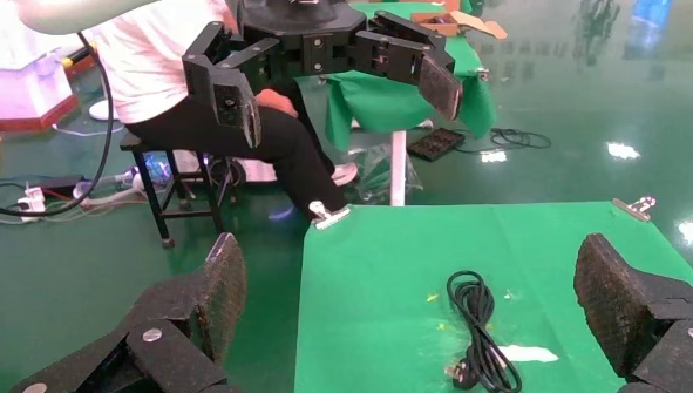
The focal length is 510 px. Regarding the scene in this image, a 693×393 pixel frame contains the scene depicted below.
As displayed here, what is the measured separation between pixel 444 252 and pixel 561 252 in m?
0.189

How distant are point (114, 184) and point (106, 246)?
0.449 meters

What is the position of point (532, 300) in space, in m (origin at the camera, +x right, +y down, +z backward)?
(0.269, 0.151, -0.718)

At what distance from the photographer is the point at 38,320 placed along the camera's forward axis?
163.4 cm

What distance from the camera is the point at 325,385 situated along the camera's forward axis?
612mm

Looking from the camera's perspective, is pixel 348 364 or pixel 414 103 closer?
pixel 348 364

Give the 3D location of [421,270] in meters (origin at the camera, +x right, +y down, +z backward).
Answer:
(0.117, 0.115, -0.785)

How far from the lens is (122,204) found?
85.98 inches

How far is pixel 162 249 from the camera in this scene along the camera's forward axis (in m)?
1.918

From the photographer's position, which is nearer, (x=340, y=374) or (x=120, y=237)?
(x=340, y=374)

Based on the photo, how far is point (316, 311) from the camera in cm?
71.6

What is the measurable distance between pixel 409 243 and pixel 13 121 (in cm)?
267.6

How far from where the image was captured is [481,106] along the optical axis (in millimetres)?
1862

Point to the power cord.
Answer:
(481, 333)

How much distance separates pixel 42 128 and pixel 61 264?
1.241 metres

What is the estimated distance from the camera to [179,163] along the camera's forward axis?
2.053m

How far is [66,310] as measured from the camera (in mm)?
1670
